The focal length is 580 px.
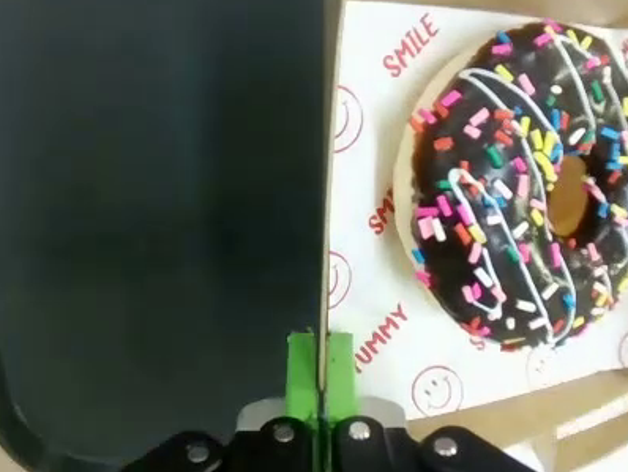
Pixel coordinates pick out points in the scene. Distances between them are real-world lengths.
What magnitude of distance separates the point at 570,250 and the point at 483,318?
3.3 cm

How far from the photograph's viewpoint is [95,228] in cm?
22.6

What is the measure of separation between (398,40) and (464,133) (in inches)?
1.38

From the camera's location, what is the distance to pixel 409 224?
14.8 centimetres

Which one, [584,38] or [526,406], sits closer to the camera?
[584,38]

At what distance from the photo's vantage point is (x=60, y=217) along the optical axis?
222 mm

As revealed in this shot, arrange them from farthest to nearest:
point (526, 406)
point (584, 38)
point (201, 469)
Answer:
point (526, 406)
point (584, 38)
point (201, 469)

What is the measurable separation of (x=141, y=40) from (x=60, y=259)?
97 millimetres

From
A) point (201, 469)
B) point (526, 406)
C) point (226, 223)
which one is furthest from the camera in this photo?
point (226, 223)

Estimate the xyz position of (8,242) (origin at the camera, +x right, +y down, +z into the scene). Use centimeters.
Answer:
(-12.8, 0.4, 21.8)

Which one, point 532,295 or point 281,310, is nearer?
point 532,295

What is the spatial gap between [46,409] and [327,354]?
169mm

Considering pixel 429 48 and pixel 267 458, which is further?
pixel 429 48

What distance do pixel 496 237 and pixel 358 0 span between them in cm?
7.4

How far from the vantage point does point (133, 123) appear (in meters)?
0.222

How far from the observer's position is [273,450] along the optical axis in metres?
0.100

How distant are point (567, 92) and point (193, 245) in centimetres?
15.7

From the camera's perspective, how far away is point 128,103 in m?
0.220

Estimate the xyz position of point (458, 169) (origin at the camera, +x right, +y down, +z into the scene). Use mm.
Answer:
(36, -16, 140)

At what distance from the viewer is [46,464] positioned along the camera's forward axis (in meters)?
0.239

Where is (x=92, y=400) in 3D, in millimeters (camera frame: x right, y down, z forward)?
(-99, 75, 239)

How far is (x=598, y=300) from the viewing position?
0.160m

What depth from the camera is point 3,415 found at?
0.231 meters
